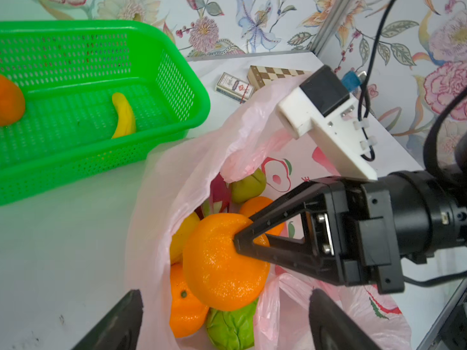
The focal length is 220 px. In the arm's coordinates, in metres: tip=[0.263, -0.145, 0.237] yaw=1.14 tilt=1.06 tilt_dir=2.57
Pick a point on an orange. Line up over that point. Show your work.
Orange: pixel (226, 277)
Where the gripper would land: (186, 322)
Error right in the picture ≈ 0.020 m
Error up in the picture ≈ 0.026 m
Picture right, in the arm's axes = (cos(yaw), sin(yaw)) = (cos(1.14), sin(1.14)) = (0.418, 0.909)
Picture up, in the arm's axes = (-sin(yaw), cos(yaw)) = (-0.909, 0.418)
Move = error right · picture right + error up · picture up = 0.020 · (0.418, 0.909) + 0.026 · (-0.909, 0.418) = (-0.015, 0.029) m
Target = tip + move = (0.263, -0.145) + (-0.015, 0.029) = (0.248, -0.116) m
Length of the move = √((-0.015)² + 0.029²) = 0.033 m
Lined up before moving (within 0.02 m)? 0.033 ≥ 0.02, so no
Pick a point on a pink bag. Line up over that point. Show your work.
Pink bag: pixel (258, 151)
Where the gripper would land: (186, 322)
Error right in the picture ≈ 0.042 m
Error up in the picture ≈ 0.119 m
Picture right, in the arm's axes = (cos(yaw), sin(yaw)) = (cos(1.14), sin(1.14)) = (0.418, 0.909)
Picture up, in the arm's axes = (-sin(yaw), cos(yaw)) = (-0.909, 0.418)
Move = error right · picture right + error up · picture up = 0.042 · (0.418, 0.909) + 0.119 · (-0.909, 0.418) = (-0.091, 0.088) m
Target = tip + move = (0.263, -0.145) + (-0.091, 0.088) = (0.172, -0.057) m
Length of the move = √((-0.091)² + 0.088²) = 0.127 m
Lined up before moving (within 0.02 m)? 0.127 ≥ 0.02, so no
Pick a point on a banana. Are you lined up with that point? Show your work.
Banana: pixel (125, 108)
Where the gripper would land: (186, 322)
Error right in the picture ≈ -0.133 m
Error up in the picture ≈ 0.301 m
Picture right, in the arm's axes = (cos(yaw), sin(yaw)) = (cos(1.14), sin(1.14)) = (0.418, 0.909)
Picture up, in the arm's axes = (-sin(yaw), cos(yaw)) = (-0.909, 0.418)
Move = error right · picture right + error up · picture up = -0.133 · (0.418, 0.909) + 0.301 · (-0.909, 0.418) = (-0.329, 0.005) m
Target = tip + move = (0.263, -0.145) + (-0.329, 0.005) = (-0.066, -0.140) m
Length of the move = √((-0.329)² + 0.005²) = 0.329 m
Lined up (within 0.02 m)? 0.329 ≥ 0.02, so no
